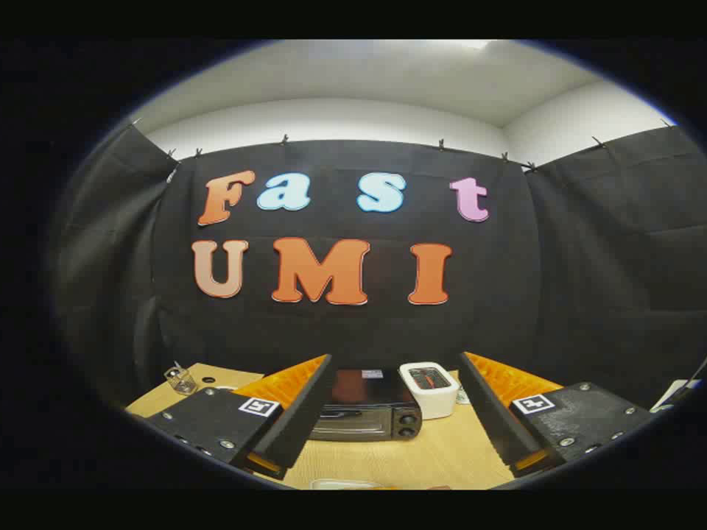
Input: I want to know how far the toaster oven at pixel (x=369, y=416) is from the white toaster at pixel (x=429, y=389). Answer in inches.
Output: The vector from the toaster oven at pixel (x=369, y=416) to the white toaster at pixel (x=429, y=389) has a length of 8.5 in.
Input: I want to know how far the spot at (x=417, y=447) is from the spot at (x=498, y=111). Answer in inches.
Output: The vector from the spot at (x=417, y=447) to the spot at (x=498, y=111) has a length of 97.4 in.
Input: I want to know how far the spot at (x=591, y=249) is from the spot at (x=354, y=352). Answer in inches.
Output: The vector from the spot at (x=591, y=249) to the spot at (x=354, y=352) has a length of 48.8 in.
Input: I want to know how far the spot at (x=458, y=338) is from the spot at (x=531, y=408). Answer in inches.
Output: The vector from the spot at (x=458, y=338) to the spot at (x=531, y=408) has a length of 39.5 in.
